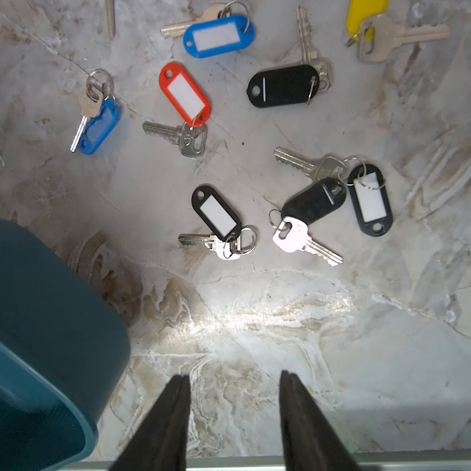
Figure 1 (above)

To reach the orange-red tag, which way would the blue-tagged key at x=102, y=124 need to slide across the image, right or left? right
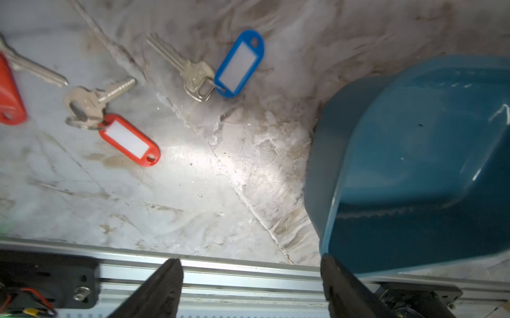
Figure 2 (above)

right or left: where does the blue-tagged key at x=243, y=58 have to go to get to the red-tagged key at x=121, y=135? left
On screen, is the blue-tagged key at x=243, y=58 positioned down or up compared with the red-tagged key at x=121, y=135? up
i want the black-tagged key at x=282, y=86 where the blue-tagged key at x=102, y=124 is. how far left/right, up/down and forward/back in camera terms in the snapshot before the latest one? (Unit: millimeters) 137 to the left, 12 down and 31 forward
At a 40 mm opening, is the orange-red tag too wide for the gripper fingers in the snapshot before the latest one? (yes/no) No.
